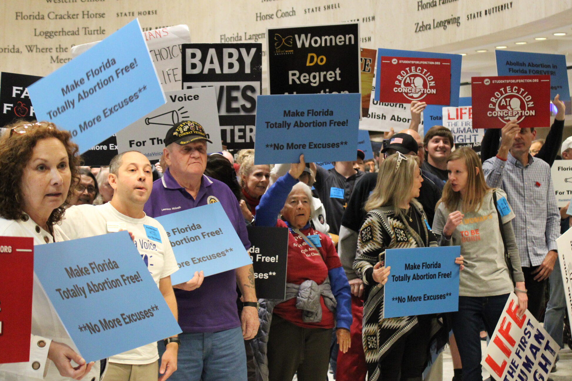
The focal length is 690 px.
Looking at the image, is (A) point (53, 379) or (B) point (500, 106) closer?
(A) point (53, 379)

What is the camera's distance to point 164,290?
282 cm

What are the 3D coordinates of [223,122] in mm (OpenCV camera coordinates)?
(-416, -450, 4533)

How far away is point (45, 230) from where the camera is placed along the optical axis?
2.09 m

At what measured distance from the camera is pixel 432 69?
5609 mm

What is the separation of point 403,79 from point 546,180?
139cm

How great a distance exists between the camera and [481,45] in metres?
9.43

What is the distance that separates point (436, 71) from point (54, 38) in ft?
31.5

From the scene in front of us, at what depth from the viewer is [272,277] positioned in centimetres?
378

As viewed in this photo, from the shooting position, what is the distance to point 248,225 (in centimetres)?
394

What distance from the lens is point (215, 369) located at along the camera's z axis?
10.6 ft

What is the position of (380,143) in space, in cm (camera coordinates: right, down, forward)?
(188, -93, 1364)

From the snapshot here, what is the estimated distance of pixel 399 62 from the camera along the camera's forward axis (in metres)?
5.55

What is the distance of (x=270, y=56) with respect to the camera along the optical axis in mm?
4132

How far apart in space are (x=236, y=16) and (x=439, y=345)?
352 inches

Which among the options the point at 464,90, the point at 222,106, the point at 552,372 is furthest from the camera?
the point at 464,90

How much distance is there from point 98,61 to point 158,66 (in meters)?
2.01

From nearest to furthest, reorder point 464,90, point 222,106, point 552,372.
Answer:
point 222,106 → point 552,372 → point 464,90

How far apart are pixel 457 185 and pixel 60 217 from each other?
8.99 feet

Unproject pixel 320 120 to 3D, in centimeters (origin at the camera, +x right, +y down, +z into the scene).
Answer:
(18, -36, 358)

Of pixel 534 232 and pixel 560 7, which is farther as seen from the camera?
pixel 560 7

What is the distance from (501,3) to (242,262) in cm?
643

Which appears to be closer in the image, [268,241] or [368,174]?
[268,241]
